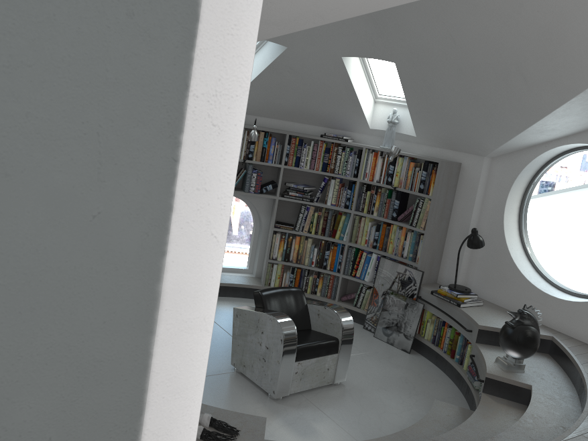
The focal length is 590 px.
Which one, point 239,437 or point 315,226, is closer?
point 239,437

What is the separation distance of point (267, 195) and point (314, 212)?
0.62 m

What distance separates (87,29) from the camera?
1.21m

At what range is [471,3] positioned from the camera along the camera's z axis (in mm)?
4232

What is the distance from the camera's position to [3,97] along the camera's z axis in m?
1.16

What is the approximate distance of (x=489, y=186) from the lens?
6284 mm

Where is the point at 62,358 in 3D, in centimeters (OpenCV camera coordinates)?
(-52, 31, 136)

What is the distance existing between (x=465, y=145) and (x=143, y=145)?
5376 mm

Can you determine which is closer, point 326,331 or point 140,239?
point 140,239

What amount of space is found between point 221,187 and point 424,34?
13.0 ft

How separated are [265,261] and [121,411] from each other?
571 cm

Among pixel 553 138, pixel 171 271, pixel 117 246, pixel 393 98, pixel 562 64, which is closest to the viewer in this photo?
pixel 117 246

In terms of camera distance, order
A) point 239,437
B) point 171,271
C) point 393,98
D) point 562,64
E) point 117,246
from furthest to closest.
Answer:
point 393,98, point 562,64, point 239,437, point 171,271, point 117,246

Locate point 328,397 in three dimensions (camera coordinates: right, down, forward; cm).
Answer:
(29, 149, 509)

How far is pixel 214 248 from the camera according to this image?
152 cm

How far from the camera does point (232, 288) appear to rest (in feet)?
23.4

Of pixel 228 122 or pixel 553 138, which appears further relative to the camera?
pixel 553 138

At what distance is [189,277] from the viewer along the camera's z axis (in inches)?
58.9

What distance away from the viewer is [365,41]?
555 cm

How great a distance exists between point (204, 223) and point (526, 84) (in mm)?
3943

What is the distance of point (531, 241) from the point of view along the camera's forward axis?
24.9 m

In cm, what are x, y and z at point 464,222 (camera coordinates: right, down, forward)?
(183, 2, 638)

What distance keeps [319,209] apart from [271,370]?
2606 mm
